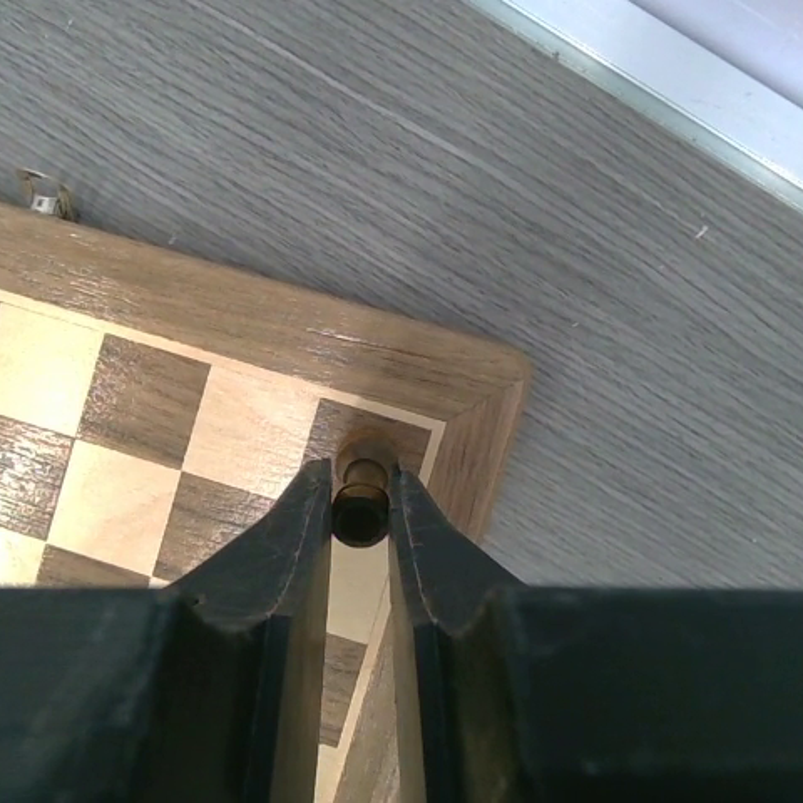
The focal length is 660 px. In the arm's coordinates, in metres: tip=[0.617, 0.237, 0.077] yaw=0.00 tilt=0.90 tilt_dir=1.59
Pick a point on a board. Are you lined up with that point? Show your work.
Board: at (171, 435)
Going straight down, the gripper lands at: (359, 480)
Gap right in the picture ≈ -0.051 m
Gap up in the picture ≈ 0.009 m
Picture right, in the arm's axes = (cos(yaw), sin(yaw)) = (cos(0.00), sin(0.00)) = (1.000, 0.000)
Picture up, in the arm's axes = (-sin(yaw), cos(yaw)) = (0.000, 1.000)
Move = gap right * picture right + gap up * picture up = -0.051 * (1.000, 0.000) + 0.009 * (0.000, 1.000) = (-0.051, 0.009) m
Goal = tip + move = (0.617, 0.237) + (-0.051, 0.009) = (0.566, 0.246) m
Length of the move = sqrt((-0.051)^2 + 0.009^2) = 0.052 m
Lined up (within 0.02 m)? 0.052 >= 0.02, so no
